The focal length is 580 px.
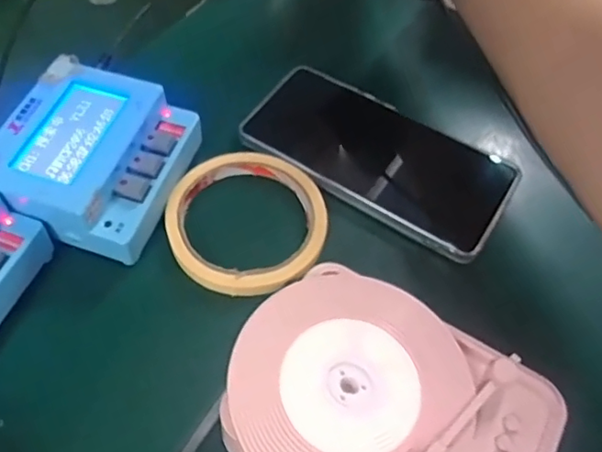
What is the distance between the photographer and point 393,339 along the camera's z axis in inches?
10.47

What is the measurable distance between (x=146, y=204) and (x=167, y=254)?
0.109ft

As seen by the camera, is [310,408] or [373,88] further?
[373,88]

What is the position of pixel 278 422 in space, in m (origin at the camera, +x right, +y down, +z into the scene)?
(-0.010, 0.081, 0.244)

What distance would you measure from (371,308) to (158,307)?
0.404ft

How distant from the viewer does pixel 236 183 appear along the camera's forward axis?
36.8 centimetres

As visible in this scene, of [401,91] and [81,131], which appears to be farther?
[401,91]

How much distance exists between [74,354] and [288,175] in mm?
161

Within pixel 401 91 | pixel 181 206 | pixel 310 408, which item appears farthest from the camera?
pixel 401 91

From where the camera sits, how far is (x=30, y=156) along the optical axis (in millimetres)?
312

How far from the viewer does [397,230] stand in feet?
1.151

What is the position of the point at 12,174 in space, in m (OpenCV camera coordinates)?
(-0.158, -0.028, 0.305)

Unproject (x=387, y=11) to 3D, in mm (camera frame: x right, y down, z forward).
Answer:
(67, -167, 453)

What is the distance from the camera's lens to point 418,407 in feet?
0.826

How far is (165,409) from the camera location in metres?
0.308

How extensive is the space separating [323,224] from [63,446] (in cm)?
17.9

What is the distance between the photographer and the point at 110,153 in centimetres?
31.6

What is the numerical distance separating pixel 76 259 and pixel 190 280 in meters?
0.067

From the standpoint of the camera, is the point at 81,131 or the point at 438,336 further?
the point at 81,131

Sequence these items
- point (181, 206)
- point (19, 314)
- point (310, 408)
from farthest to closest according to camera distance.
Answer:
point (181, 206)
point (19, 314)
point (310, 408)

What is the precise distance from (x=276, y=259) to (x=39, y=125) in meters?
0.158

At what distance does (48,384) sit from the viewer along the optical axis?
29.2 centimetres

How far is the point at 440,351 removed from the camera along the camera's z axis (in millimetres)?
265
